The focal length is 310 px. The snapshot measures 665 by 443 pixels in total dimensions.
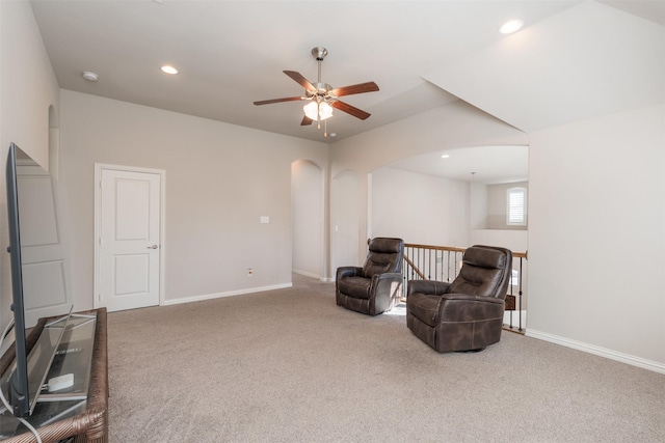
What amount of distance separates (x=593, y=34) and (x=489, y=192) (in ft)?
28.1

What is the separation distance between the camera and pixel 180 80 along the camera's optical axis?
148 inches

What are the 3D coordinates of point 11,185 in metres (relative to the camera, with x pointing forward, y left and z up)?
(1.12, 1.15, 0.13)

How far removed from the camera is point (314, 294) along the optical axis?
18.0ft

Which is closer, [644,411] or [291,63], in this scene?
[644,411]

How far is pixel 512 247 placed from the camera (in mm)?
9094

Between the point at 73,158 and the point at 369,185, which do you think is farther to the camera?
the point at 369,185

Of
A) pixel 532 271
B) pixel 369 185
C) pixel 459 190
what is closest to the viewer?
pixel 532 271

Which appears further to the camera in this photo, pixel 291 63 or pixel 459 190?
pixel 459 190

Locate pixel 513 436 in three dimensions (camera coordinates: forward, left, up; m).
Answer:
(1.90, -1.11, -1.32)

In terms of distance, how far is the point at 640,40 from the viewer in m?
2.45

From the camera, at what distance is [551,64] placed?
2.85 meters

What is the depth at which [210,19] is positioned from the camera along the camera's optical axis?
8.57 ft

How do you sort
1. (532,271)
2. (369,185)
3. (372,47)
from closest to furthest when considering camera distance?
(372,47), (532,271), (369,185)

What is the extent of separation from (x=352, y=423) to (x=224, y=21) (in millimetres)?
3251

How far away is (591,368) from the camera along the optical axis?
2.81 meters

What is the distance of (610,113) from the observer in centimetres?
303

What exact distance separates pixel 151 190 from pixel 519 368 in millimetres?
5123

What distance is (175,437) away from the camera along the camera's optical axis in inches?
73.4

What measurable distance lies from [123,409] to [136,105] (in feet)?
13.5

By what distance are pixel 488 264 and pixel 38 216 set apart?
148 inches

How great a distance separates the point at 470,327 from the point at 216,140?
15.3ft

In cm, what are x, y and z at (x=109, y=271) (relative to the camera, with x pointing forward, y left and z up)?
(436, 313, -70)
